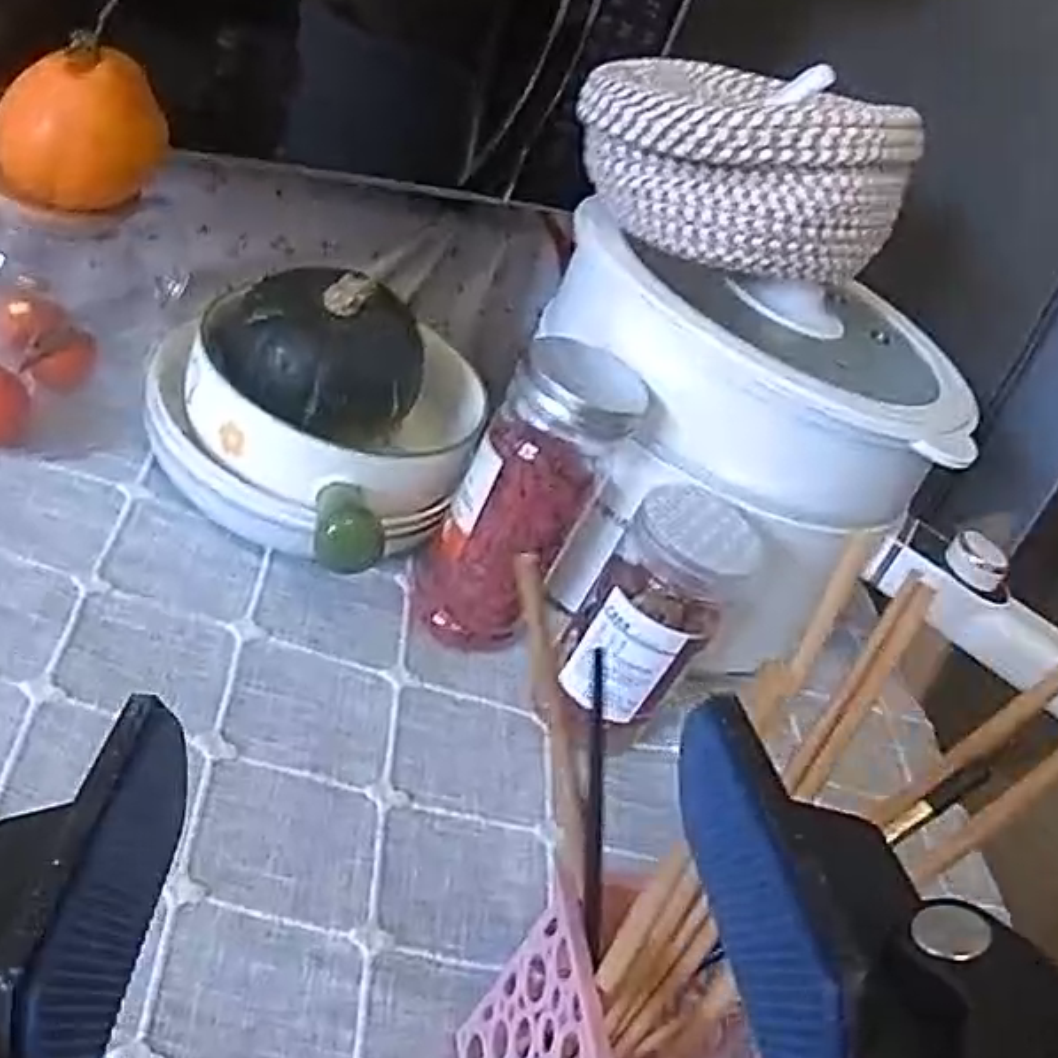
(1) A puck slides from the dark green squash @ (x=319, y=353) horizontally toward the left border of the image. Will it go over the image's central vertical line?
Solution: no
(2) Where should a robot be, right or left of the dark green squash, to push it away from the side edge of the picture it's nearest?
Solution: left
